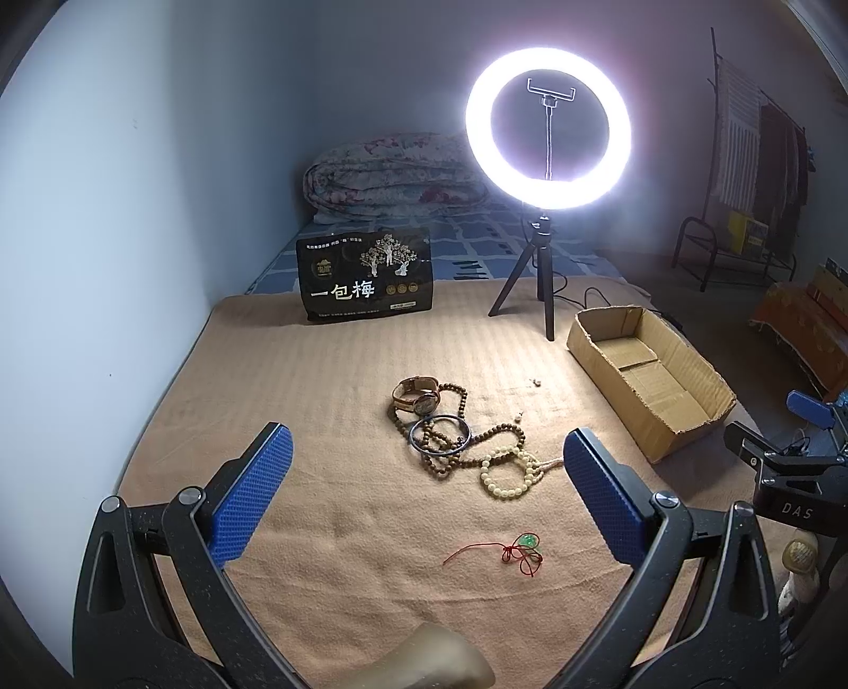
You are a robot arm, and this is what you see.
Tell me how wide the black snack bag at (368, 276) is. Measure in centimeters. around 15.1 cm
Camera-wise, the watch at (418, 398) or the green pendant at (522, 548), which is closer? the green pendant
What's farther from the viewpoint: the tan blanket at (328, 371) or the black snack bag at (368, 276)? the black snack bag
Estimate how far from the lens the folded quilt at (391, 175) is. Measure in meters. around 1.089 m
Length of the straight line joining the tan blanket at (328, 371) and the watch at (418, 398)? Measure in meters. around 0.154 m
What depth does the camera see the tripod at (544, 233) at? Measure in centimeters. around 48.9 cm
